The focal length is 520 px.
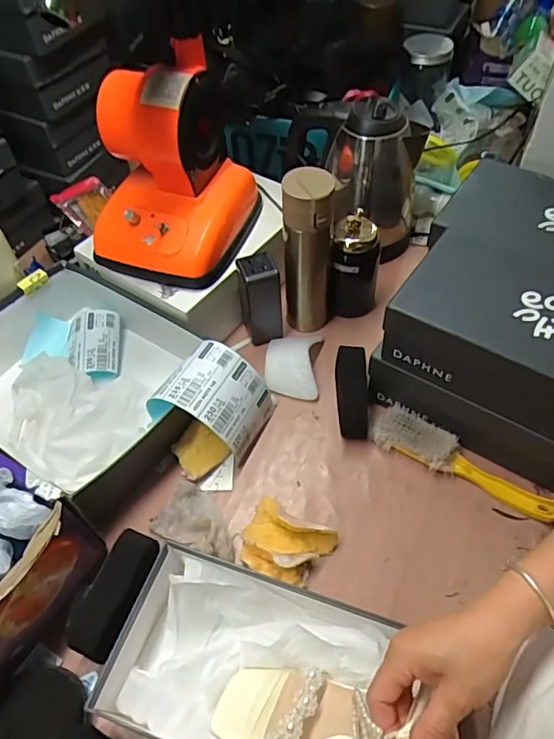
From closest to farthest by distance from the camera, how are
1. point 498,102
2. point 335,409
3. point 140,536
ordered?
point 140,536
point 335,409
point 498,102

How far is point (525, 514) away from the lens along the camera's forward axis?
607mm

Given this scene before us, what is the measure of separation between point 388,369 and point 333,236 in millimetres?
201

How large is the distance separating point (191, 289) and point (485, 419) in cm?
40.0

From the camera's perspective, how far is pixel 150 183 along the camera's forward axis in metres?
0.70

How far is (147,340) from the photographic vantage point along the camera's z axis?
31.12 inches

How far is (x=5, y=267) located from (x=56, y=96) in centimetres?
28.6

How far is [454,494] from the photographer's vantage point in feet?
2.04

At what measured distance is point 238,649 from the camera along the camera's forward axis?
0.51m

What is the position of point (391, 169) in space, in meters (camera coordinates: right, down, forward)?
(0.173, -0.302, 0.798)

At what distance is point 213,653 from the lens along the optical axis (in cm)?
50.8

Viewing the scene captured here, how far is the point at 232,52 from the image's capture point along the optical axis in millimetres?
850

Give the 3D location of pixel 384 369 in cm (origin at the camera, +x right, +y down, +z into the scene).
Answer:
(13.3, 0.1, 64.8)

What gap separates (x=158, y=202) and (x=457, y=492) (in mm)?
527

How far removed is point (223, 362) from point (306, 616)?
0.30 m

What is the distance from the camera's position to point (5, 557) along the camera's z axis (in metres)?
0.49

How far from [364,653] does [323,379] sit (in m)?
0.36

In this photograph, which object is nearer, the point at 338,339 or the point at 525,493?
the point at 525,493

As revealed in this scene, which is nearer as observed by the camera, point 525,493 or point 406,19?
point 525,493

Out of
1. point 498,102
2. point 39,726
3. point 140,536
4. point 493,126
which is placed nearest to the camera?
point 39,726

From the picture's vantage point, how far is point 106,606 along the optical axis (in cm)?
54.3

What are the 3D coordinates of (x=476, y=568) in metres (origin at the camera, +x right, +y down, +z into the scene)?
(0.224, 0.223, 0.576)

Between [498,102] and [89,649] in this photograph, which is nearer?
[89,649]
